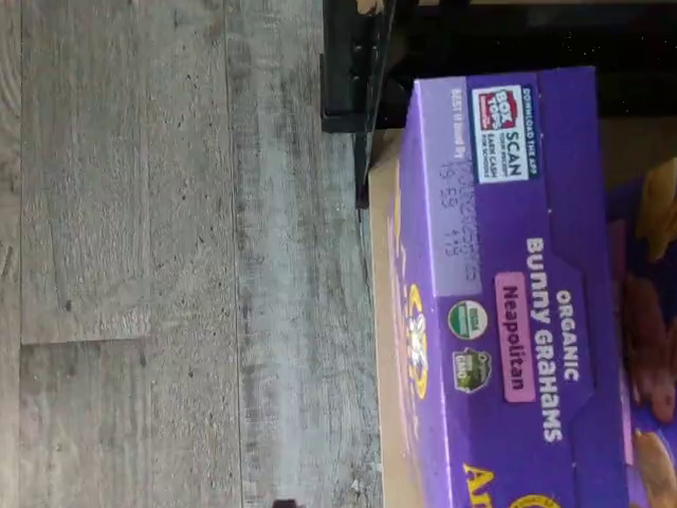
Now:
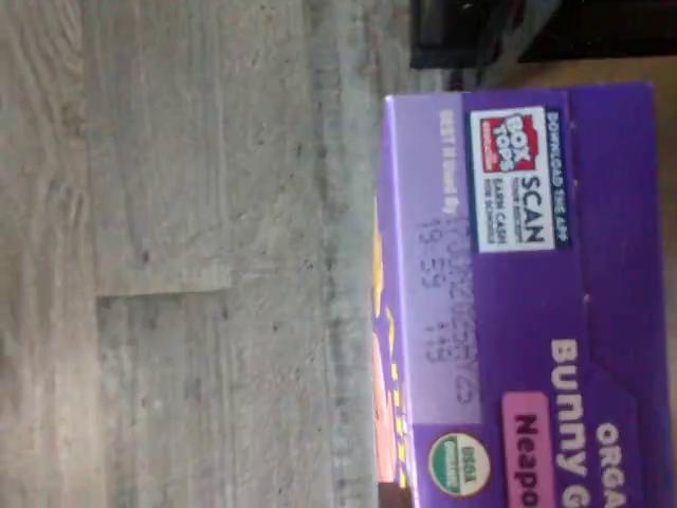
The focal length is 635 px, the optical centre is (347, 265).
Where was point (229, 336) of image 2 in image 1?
[145, 381]
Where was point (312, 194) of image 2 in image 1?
[230, 245]
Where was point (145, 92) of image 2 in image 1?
[76, 151]
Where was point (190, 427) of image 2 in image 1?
[104, 471]
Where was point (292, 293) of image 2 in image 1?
[208, 340]
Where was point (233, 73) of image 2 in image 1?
[159, 135]
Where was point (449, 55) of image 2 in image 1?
[355, 119]
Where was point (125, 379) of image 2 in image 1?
[43, 424]
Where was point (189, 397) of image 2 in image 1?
[105, 442]
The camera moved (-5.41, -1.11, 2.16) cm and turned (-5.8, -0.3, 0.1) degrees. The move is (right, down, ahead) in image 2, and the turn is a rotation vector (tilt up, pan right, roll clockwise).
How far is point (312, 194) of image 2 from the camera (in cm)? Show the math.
Same point in image 1: (230, 245)
Lens distortion: small
With the camera's turn undone = (230, 245) rotated by (5.8, 0.3, -0.1) degrees = (232, 180)
Disparity in x = 232 − 312 = -80 px
Pixels from centre = 232 − 347 = -115 px
Depth = (focal length × move right − pixels from centre × move ahead) / disparity = (635 × (-5.41) − (-115) × 2.16) / (-80) = (-3435.35 − (-248.4)) / (-80) = -3186.95 / (-80) = 39.8 cm
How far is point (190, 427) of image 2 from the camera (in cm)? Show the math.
Same point in image 1: (104, 471)
Lens distortion: small
With the camera's turn undone = (104, 471) rotated by (5.8, 0.3, -0.1) degrees = (115, 402)
Disparity in x = 115 − 190 = -75 px
Pixels from centre = 115 − 347 = -232 px
Depth = (focal length × move right − pixels from centre × move ahead) / disparity = (635 × (-5.41) − (-232) × 2.16) / (-75) = (-3435.35 − (-501.12)) / (-75) = -2934.23 / (-75) = 39.1 cm
